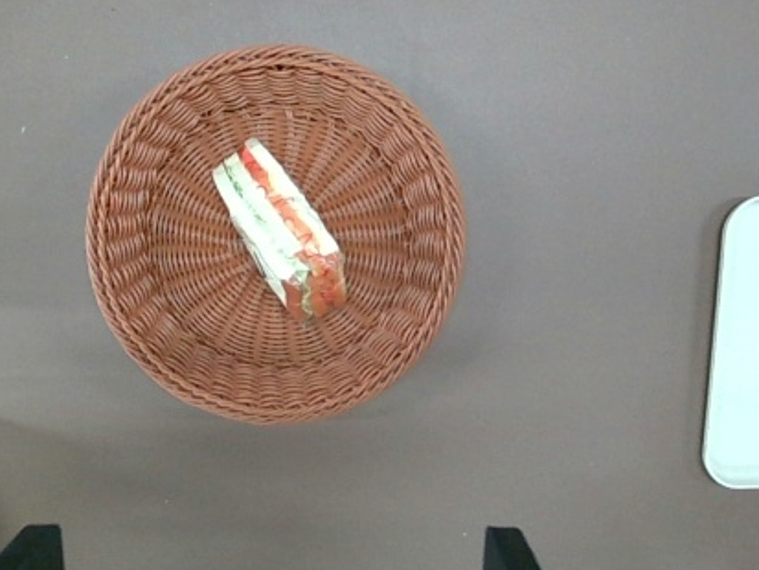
Question: What's the z-distance of the reddish-brown wicker basket from the camera? In centimeters, please.
Answer: 59.3 centimetres

Question: From this photo, how wide is the reddish-brown wicker basket? In centimeters, please.
Answer: 29.3 centimetres

Question: In this picture, how far from the camera is the sandwich? In centimeters, please.
Answer: 49.8 centimetres

